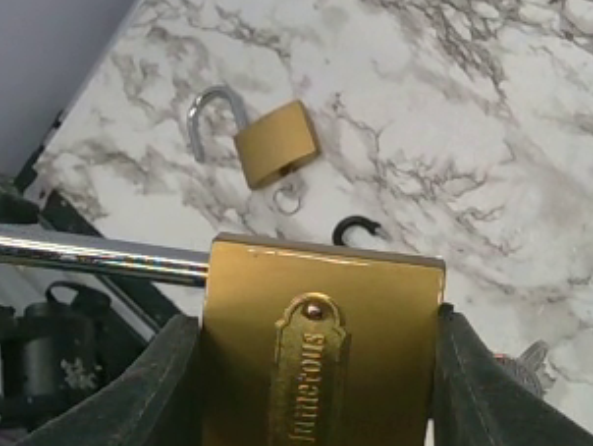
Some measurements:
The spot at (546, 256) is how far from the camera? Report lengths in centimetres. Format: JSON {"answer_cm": 51.5}
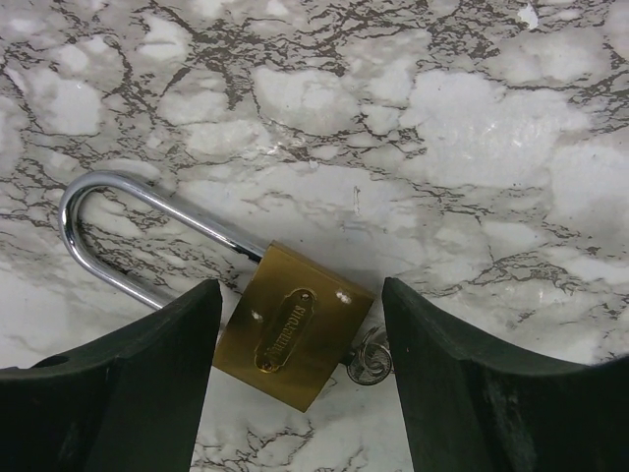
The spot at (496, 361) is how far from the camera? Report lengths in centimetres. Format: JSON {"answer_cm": 7.1}
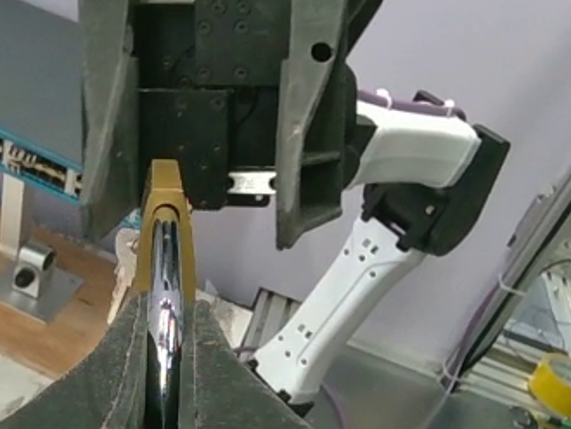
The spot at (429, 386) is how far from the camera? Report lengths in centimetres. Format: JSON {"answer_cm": 98.4}
